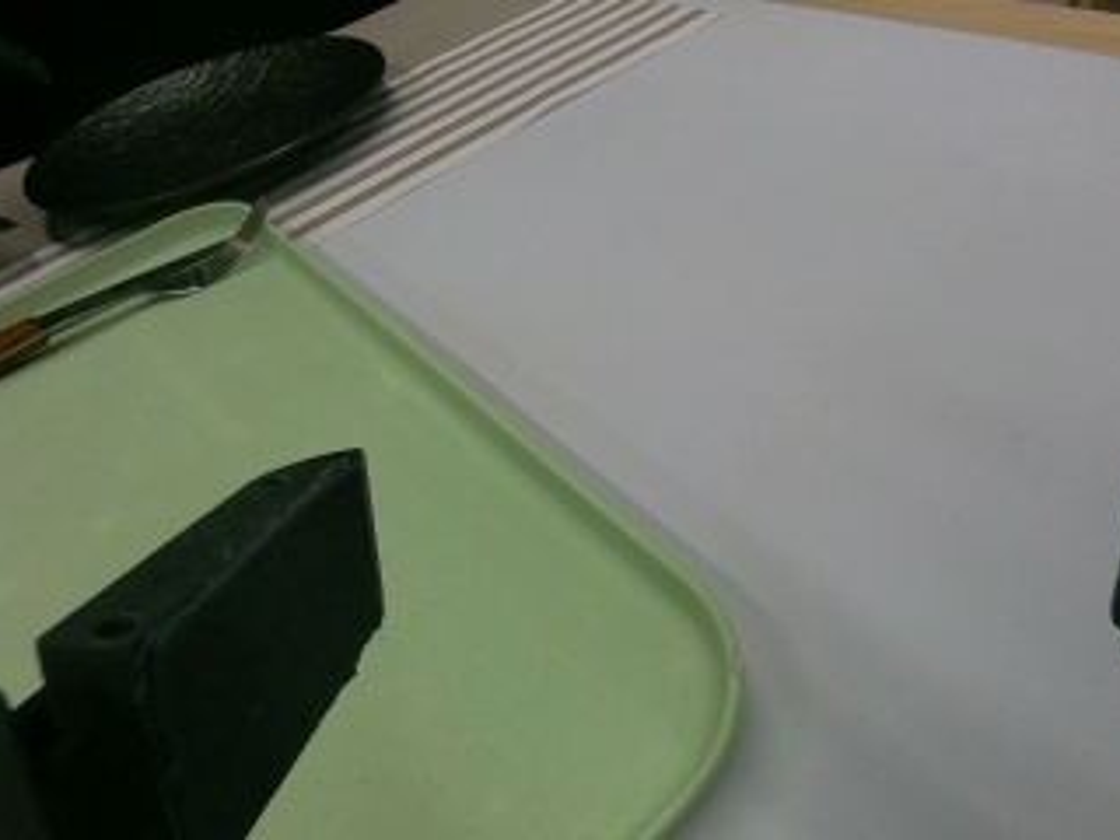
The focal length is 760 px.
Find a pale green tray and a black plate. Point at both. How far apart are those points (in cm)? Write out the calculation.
Pale green tray: at (533, 715), depth ≈ 17.4 cm
Black plate: at (218, 120), depth ≈ 46.6 cm
Difference across the image ≈ 35.4 cm
Depth difference = 46.6 - 17.4 = 29.2 cm
Total distance = √(difference across the image² + depth difference²) = √(35.4² + 29.2²) = 45.9 cm
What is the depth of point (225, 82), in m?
0.490
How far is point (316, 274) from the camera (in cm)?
31.6
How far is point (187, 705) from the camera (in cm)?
5.8
